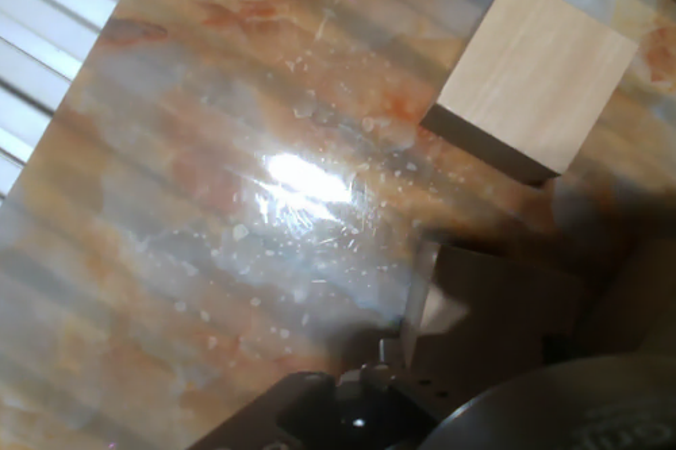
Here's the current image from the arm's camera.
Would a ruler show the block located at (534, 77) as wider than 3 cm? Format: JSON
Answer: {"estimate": true}
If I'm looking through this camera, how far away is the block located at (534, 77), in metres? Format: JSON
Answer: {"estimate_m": 0.242}
